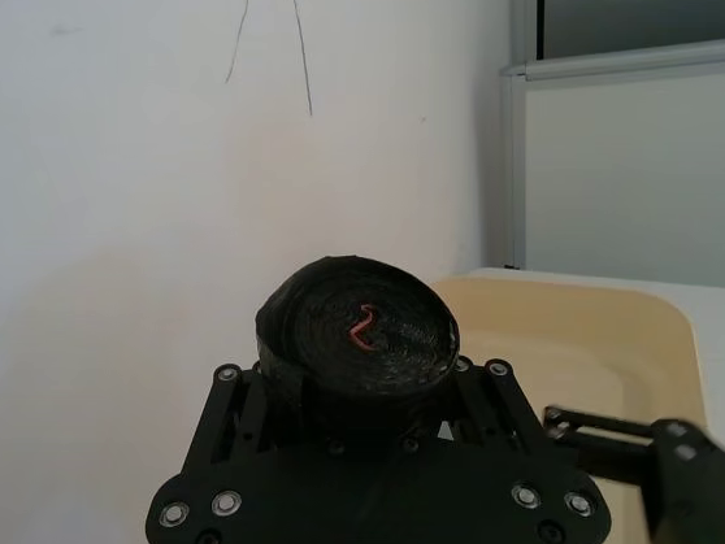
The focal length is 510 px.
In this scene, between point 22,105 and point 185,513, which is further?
point 22,105

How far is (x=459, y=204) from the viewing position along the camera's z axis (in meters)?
0.782

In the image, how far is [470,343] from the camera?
1.870ft

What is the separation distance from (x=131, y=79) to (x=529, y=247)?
89.2 centimetres

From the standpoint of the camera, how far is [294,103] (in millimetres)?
354

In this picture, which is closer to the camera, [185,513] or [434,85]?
[185,513]

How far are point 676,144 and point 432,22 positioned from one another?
0.507 metres

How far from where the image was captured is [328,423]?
0.126 meters

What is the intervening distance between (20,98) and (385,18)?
37.6 cm

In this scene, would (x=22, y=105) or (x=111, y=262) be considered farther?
(x=111, y=262)

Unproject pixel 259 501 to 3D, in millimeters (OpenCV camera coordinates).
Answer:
(-22, 50, 108)

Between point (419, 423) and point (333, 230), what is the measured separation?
1.011ft

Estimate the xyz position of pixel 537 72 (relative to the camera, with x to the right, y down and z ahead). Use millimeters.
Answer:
(298, -342, 887)

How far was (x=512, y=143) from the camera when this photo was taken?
37.40 inches

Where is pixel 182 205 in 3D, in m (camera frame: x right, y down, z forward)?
(-0.093, -0.034, 0.262)

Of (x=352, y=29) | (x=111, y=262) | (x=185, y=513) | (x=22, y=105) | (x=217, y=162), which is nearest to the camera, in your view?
(x=185, y=513)

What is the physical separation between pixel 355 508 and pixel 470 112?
753mm

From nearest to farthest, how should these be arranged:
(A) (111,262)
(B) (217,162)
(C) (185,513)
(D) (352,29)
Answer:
1. (C) (185,513)
2. (A) (111,262)
3. (B) (217,162)
4. (D) (352,29)

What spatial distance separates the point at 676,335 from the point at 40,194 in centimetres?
50.8

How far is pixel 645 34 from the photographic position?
1052 mm

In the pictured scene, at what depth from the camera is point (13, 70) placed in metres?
0.178

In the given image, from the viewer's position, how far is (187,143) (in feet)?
0.860

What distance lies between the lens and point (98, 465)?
0.215 metres
